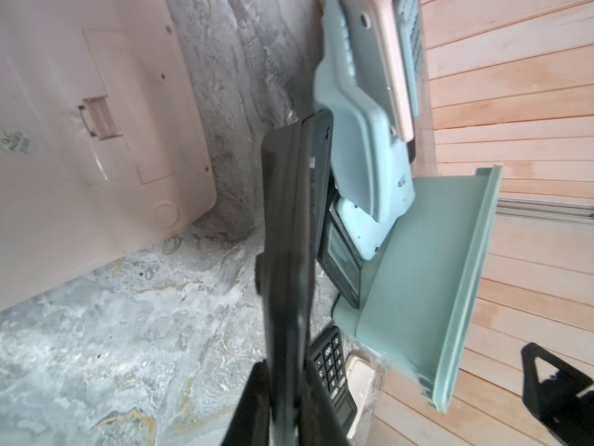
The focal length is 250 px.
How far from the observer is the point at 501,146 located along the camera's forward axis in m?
0.623

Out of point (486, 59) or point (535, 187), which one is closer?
point (486, 59)

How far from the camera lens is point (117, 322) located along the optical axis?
140mm

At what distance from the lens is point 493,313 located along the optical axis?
677 mm

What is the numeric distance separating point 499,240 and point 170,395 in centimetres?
87.2

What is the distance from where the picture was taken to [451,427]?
2.006 feet

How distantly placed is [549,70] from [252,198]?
1.936 feet

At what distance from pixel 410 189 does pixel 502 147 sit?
47.4 cm

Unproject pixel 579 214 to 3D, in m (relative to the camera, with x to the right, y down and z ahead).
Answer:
(0.700, -0.020, 0.662)

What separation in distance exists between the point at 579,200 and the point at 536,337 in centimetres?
33.7

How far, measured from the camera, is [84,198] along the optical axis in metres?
0.102

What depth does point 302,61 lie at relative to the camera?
0.224 metres

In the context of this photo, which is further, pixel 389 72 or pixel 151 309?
pixel 389 72

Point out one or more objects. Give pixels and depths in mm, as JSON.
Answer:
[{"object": "calculator", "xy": [329, 360], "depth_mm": 330}]

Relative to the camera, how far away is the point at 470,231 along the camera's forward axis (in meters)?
0.302

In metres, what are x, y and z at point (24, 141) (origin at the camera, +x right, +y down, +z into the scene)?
(-0.102, -0.028, 0.088)

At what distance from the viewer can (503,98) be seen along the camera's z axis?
53.2 centimetres

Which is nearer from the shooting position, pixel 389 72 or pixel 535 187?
pixel 389 72
